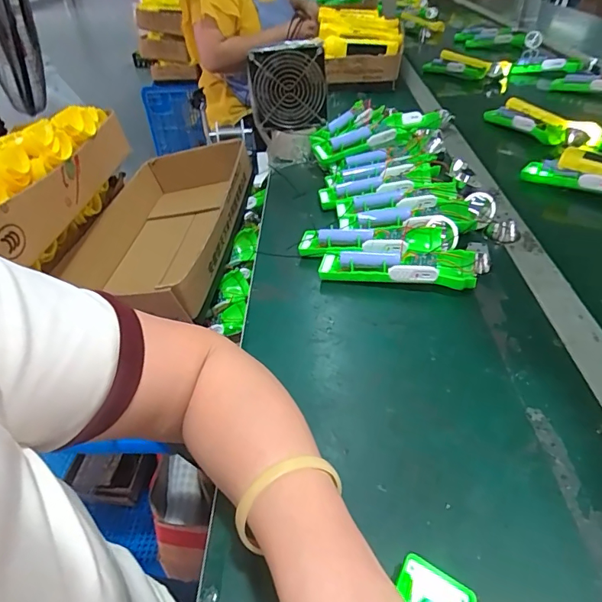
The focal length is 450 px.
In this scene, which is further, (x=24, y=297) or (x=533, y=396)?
(x=533, y=396)

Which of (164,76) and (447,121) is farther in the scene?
(164,76)

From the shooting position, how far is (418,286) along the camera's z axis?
49.2 centimetres

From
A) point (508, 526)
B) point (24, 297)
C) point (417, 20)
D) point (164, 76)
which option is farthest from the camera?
point (164, 76)

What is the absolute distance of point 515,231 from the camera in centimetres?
56.1

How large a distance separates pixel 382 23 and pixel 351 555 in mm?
1335

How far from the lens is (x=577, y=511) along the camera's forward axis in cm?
29.9

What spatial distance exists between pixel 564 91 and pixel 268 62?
757mm

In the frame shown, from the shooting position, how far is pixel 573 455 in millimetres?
330

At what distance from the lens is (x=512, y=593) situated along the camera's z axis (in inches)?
10.46

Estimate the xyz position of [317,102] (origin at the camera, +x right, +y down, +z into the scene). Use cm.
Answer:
(2.8, -33.4, 75.6)

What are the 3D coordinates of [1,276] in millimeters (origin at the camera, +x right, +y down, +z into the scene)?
(-143, -12, 214)

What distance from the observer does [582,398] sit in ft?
1.211

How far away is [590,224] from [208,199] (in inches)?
26.79

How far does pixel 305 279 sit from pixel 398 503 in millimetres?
277

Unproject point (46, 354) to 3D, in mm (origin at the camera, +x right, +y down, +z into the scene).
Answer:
(-123, 26, 216)

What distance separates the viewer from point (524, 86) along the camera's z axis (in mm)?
1192

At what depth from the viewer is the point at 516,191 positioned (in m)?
0.708

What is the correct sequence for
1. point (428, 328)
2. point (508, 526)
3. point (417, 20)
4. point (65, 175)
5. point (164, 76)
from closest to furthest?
point (508, 526) < point (428, 328) < point (65, 175) < point (417, 20) < point (164, 76)

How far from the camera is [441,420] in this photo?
36.3cm

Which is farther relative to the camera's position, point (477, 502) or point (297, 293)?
point (297, 293)

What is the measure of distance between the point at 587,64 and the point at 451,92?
33.6 cm

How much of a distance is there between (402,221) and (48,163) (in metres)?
0.481
